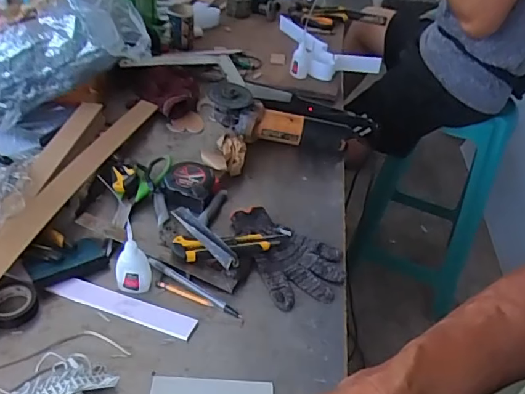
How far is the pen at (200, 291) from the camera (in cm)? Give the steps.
Edge pixels: (148, 259), (241, 316)
Real size parallel to the image plane ~ 14.8 cm
Size in pixels = sqrt((241 - 148)**2 + (316 - 259)**2) = 109 px
Focal length ~ 490 px
Depth = focal length * real size / size in pixels = 490 * 14.8 / 109 = 66.5 cm
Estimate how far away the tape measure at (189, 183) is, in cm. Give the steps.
Edge pixels: (164, 180), (215, 180)
Real size parallel to the image plane ~ 8.5 cm
Size in pixels = 215 - 164 = 51 px
Depth = focal length * real size / size in pixels = 490 * 8.5 / 51 = 81.7 cm
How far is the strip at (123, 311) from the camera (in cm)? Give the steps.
Edge pixels: (56, 284), (193, 331)
Real size parallel to the image plane ~ 18.7 cm
Size in pixels = sqrt((193 - 56)**2 + (331 - 284)**2) = 145 px
Depth = focal length * real size / size in pixels = 490 * 18.7 / 145 = 63.2 cm
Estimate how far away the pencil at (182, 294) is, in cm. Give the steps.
Edge pixels: (157, 282), (213, 305)
Real size parallel to the image plane ~ 8.2 cm
Size in pixels = sqrt((213 - 157)**2 + (305 - 282)**2) = 61 px
Depth = focal length * real size / size in pixels = 490 * 8.2 / 61 = 65.9 cm
